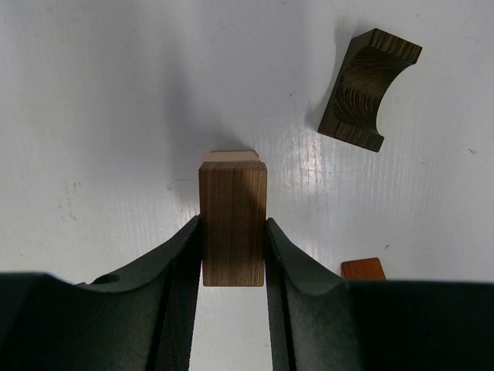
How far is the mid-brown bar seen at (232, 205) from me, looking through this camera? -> approx. 5 inches
